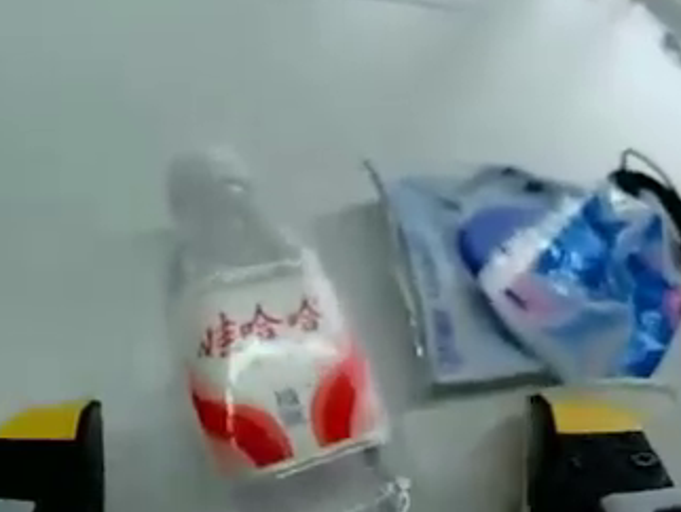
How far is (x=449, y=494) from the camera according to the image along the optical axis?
157 mm

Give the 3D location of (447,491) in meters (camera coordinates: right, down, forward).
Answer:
(0.043, 0.094, 0.158)

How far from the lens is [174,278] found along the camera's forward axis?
0.17 m

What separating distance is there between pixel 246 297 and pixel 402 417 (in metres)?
0.09

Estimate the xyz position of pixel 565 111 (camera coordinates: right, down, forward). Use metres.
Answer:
(0.217, -0.131, 0.373)

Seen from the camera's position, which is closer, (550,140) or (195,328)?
(195,328)

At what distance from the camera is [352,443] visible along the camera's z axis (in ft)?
0.34

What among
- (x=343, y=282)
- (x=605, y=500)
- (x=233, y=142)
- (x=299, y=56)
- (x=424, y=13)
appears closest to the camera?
(x=605, y=500)

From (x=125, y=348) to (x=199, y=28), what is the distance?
0.22 metres

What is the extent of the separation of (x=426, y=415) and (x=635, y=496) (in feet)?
0.40

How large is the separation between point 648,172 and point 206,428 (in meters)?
0.46

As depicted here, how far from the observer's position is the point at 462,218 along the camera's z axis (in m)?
0.23

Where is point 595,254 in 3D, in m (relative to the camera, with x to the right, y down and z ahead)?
(0.136, 0.002, 0.213)

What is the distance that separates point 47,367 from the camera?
13.4 cm

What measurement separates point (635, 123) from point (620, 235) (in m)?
0.34

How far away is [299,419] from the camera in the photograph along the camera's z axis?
0.10m

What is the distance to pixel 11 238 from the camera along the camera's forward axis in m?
0.15

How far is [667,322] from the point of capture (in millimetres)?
209

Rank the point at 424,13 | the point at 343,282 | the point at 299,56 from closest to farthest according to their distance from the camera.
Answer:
the point at 343,282, the point at 299,56, the point at 424,13

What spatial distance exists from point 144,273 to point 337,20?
0.865 ft

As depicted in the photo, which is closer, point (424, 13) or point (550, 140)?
point (550, 140)

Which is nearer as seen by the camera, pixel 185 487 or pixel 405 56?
pixel 185 487

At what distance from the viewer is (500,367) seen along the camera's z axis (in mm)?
182
